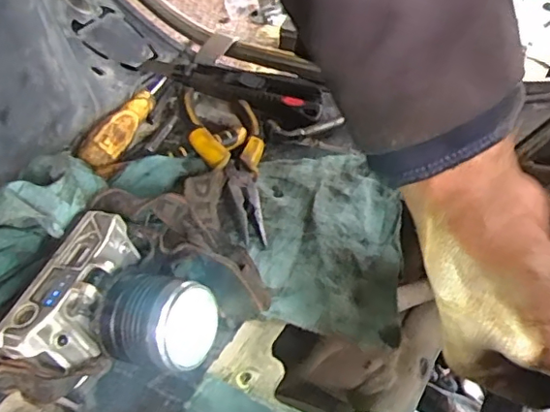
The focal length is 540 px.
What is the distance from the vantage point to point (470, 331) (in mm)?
237

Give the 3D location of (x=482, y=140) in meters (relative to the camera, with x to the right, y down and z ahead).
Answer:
(0.086, -0.027, 0.229)

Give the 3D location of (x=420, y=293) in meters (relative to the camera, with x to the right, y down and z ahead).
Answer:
(0.103, 0.062, 0.382)

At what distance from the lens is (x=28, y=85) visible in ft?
1.338

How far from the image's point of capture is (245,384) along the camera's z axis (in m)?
0.271

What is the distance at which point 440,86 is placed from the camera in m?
0.221

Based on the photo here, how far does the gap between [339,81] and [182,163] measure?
183mm

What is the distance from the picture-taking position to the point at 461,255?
231 mm

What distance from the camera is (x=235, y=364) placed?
0.920ft

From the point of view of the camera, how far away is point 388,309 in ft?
1.079

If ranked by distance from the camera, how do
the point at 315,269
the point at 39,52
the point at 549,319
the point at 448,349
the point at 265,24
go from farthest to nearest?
the point at 265,24 > the point at 39,52 > the point at 315,269 > the point at 448,349 > the point at 549,319

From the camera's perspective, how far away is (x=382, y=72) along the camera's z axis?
0.221 metres

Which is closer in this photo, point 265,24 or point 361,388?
point 361,388

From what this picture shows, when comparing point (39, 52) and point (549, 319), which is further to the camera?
point (39, 52)

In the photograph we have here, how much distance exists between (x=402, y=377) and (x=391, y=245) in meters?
0.086

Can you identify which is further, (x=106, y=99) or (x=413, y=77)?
(x=106, y=99)

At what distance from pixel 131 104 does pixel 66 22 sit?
0.130m

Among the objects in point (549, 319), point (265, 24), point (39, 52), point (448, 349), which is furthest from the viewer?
point (265, 24)

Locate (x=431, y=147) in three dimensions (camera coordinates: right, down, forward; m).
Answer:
(0.065, -0.024, 0.229)

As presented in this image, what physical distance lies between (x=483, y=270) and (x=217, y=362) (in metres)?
0.137

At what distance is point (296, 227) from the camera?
0.347 metres

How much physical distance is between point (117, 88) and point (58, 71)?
5.8cm
